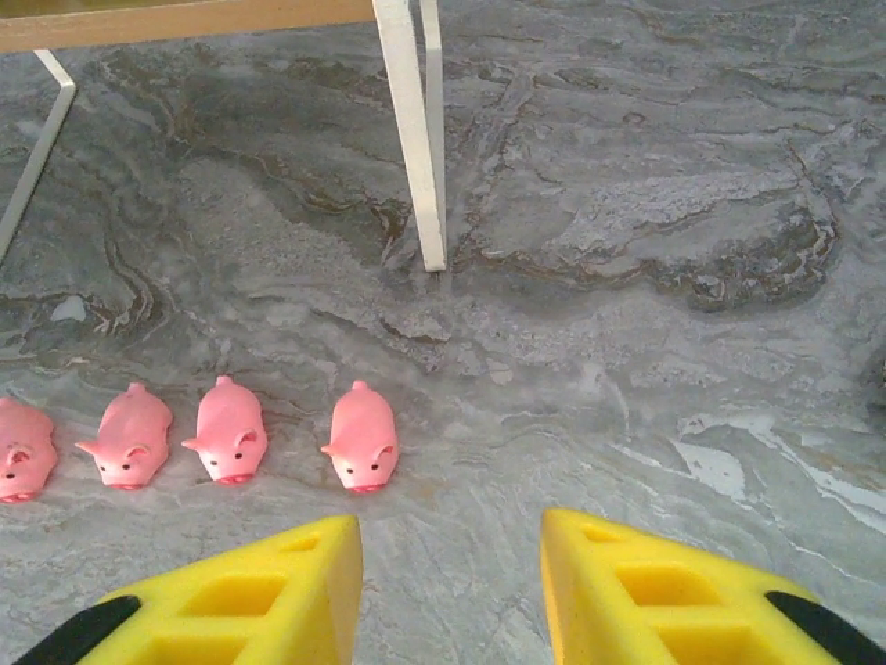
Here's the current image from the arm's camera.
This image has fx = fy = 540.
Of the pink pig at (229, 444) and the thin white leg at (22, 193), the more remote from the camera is the thin white leg.
